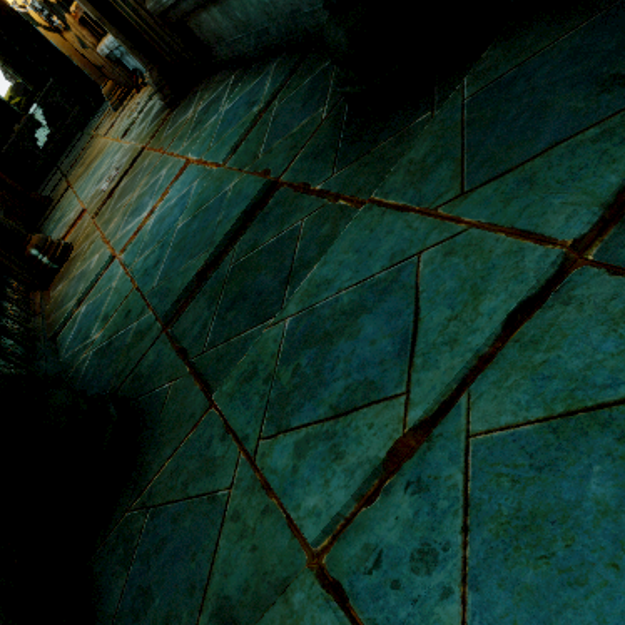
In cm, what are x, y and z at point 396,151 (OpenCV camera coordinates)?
(32, -63, 228)

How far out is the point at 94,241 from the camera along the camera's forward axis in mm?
5305

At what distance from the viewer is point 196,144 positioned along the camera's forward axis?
14.4 feet

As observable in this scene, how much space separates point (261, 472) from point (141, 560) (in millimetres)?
646

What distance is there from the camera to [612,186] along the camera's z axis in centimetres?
144

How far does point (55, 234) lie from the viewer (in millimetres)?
7059

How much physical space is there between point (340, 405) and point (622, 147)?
3.13 feet

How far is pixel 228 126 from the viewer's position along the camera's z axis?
404 cm

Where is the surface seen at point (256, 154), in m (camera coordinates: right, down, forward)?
(-0.37, -0.96, 3.38)

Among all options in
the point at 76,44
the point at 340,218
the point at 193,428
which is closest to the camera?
the point at 193,428

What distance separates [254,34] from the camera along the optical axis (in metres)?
4.59

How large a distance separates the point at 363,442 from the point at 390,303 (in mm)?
467

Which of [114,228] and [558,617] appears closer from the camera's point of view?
[558,617]

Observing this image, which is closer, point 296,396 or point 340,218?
point 296,396

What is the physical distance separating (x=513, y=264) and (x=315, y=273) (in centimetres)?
80

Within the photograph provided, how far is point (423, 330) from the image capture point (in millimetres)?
1557

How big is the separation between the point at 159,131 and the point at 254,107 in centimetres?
253

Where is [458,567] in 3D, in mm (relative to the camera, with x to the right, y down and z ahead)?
(304, 542, 1138)

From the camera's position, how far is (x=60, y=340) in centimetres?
421

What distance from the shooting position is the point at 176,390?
2.40m

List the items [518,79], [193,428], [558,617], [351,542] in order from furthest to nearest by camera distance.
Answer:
[193,428]
[518,79]
[351,542]
[558,617]

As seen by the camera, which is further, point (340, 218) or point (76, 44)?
point (76, 44)

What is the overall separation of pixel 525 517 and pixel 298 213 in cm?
182
